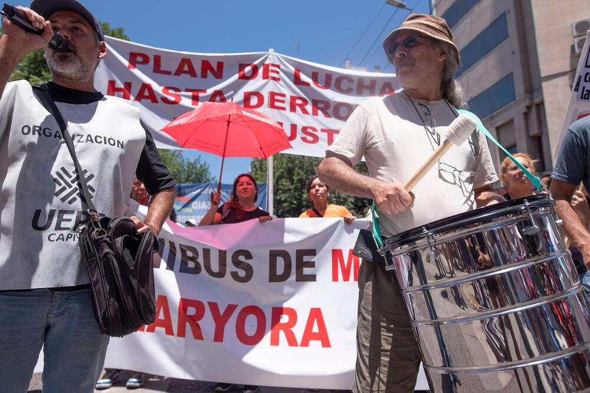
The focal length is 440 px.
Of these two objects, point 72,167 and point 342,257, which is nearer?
point 72,167

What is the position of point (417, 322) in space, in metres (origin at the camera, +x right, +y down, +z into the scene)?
(0.39, 0.40, 1.39)

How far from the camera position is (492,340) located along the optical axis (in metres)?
1.22

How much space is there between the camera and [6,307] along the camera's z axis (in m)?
1.42

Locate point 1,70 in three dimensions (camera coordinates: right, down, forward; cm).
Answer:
(-90, -39, 134)

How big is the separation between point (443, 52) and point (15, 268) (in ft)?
6.69

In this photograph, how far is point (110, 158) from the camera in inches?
66.8

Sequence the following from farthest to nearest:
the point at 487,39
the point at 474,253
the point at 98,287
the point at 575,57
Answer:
1. the point at 487,39
2. the point at 575,57
3. the point at 98,287
4. the point at 474,253

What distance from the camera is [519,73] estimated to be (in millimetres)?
18891

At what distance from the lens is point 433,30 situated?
2053 millimetres

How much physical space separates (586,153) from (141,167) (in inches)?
91.9

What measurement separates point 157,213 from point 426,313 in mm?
1159

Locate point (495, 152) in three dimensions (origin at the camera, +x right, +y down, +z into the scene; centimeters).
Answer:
(890, -194, 1944)

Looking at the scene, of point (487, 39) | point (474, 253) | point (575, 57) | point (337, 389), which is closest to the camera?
point (474, 253)

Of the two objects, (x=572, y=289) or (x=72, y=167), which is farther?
(x=72, y=167)

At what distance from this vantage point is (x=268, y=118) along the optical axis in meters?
4.84

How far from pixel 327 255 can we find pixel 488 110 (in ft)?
67.4

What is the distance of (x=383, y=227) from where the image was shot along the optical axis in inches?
76.0

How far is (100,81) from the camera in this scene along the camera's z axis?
15.9 feet

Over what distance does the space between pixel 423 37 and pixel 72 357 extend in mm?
1984

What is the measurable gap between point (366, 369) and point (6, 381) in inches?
52.4

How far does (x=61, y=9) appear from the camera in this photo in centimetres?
172

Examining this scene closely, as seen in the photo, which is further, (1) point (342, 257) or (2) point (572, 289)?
(1) point (342, 257)
